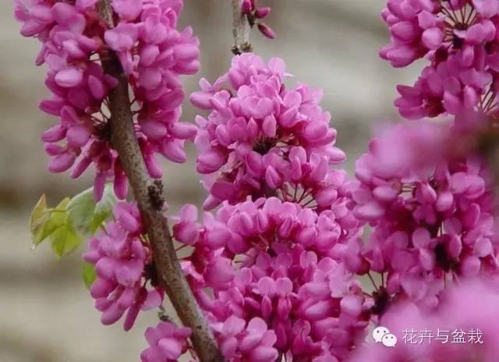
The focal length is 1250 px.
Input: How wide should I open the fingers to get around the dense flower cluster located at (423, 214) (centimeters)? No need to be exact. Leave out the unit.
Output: 6
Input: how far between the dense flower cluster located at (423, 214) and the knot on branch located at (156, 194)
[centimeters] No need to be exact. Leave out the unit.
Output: 9
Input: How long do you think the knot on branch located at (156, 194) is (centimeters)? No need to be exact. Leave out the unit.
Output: 1
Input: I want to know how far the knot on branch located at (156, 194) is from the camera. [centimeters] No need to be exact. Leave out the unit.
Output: 44
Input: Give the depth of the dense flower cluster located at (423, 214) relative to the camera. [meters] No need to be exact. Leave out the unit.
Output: 0.43
